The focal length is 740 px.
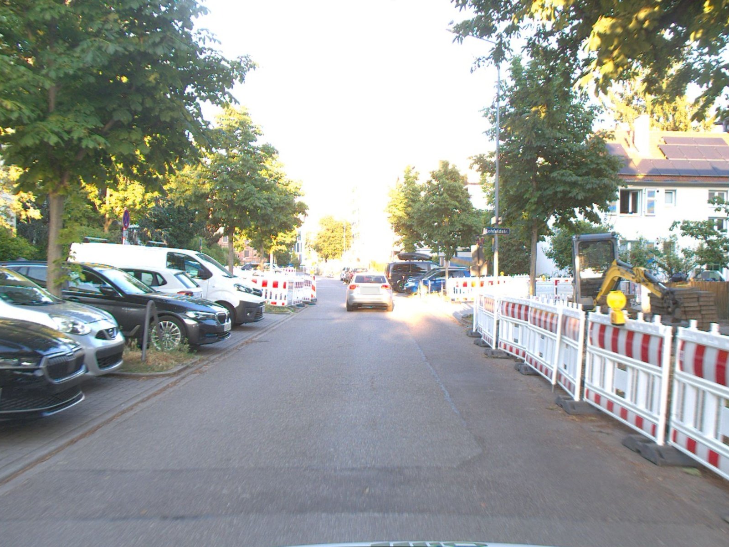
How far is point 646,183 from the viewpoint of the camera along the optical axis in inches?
1486

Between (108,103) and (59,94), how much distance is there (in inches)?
41.3

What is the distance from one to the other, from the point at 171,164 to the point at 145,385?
17.8 ft

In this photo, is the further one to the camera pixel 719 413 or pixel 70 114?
pixel 70 114

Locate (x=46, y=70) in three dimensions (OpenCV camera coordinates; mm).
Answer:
(-4864, -2955, 11435)

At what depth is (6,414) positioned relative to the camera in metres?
6.25

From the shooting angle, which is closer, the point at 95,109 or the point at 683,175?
the point at 95,109

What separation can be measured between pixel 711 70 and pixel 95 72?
8.82 meters

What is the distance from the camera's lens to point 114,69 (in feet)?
33.7

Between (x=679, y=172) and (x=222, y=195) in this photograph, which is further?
(x=679, y=172)

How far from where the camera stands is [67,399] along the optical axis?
702 centimetres

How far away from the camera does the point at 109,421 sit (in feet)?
25.1

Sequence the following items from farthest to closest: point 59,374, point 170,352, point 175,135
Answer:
point 175,135, point 170,352, point 59,374

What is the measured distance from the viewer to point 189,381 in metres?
10.3

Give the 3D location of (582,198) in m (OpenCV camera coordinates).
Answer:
(6.31, -2.08, 21.13)

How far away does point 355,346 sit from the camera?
1469cm

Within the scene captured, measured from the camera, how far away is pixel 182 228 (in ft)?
188

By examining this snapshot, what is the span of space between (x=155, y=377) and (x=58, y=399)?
12.0 ft

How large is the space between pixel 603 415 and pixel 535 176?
51.9ft

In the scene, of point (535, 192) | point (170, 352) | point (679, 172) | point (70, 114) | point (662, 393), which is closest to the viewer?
point (662, 393)

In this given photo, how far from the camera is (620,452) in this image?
6386 mm

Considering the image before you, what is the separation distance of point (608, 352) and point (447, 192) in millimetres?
31909

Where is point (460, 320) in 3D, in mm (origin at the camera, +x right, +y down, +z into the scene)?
(3078, 1427, 23528)
